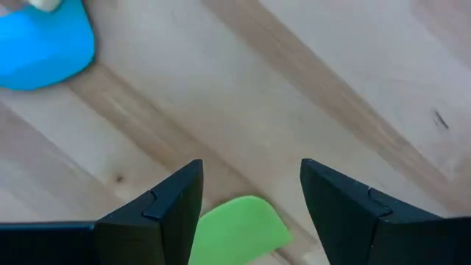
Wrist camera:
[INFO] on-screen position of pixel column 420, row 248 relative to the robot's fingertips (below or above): Below.
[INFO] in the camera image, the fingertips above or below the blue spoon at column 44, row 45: Below.
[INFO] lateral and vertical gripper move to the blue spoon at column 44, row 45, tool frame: 11cm to the left; 5cm up.
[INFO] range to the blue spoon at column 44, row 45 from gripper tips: 12cm.
